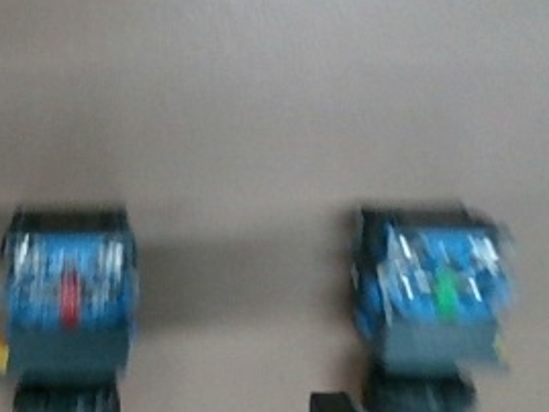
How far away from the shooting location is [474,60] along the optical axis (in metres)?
0.233

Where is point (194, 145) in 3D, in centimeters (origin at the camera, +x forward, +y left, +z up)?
(22.2, 2.3, 1.7)

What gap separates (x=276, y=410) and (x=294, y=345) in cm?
2.2

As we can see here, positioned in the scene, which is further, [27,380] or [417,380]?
[417,380]

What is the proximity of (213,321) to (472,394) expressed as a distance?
0.242 ft

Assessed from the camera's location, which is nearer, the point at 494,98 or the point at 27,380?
the point at 27,380

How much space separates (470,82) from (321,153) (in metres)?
0.047

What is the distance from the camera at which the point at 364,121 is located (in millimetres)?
231

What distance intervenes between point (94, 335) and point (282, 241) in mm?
63

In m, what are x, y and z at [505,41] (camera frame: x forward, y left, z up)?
(0.234, -0.064, 0.047)

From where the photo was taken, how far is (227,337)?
24.3 cm

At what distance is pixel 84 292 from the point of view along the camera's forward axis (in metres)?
0.199

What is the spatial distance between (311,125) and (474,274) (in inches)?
2.28

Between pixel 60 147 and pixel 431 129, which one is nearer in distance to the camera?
pixel 60 147

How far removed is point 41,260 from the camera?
195 mm

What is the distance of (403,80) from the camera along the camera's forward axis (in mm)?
230

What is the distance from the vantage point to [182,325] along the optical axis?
0.239 meters

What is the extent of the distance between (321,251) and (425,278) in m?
0.033

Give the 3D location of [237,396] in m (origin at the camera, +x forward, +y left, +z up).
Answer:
(0.250, 0.012, -0.058)

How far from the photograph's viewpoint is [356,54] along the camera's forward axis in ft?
0.737

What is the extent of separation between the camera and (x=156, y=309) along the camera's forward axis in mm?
235
